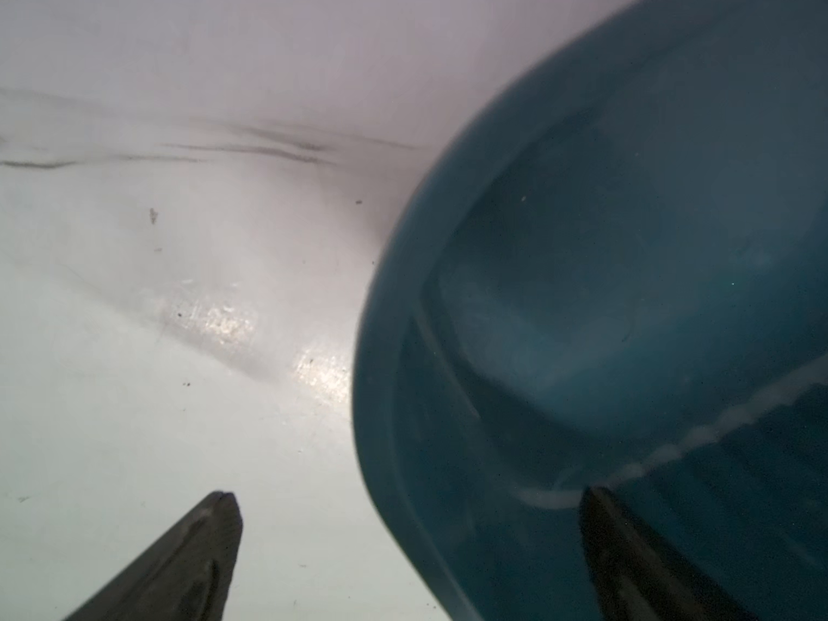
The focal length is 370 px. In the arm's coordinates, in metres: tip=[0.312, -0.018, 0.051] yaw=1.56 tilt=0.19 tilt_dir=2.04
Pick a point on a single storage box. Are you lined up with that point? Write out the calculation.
Single storage box: pixel (705, 222)
Spot straight below the gripper: (369, 402)
Error right in the picture ≈ 0.111 m
Error up in the picture ≈ 0.057 m
Picture right, in the arm's axes = (cos(yaw), sin(yaw)) = (cos(1.56), sin(1.56)) = (0.011, 1.000)
Picture up, in the arm's axes = (-sin(yaw), cos(yaw)) = (-1.000, 0.011)
Move = error right × picture right + error up × picture up = 0.111 × (0.011, 1.000) + 0.057 × (-1.000, 0.011) = (-0.056, 0.112) m
Goal = tip + move = (0.312, -0.018) + (-0.056, 0.112) = (0.256, 0.094) m
Length of the move = √((-0.056)² + 0.112²) = 0.125 m
Lined up (within 0.02 m)? 0.125 ≥ 0.02, so no
